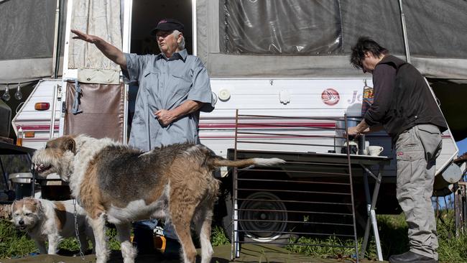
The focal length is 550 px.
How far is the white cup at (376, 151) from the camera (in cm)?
626.6
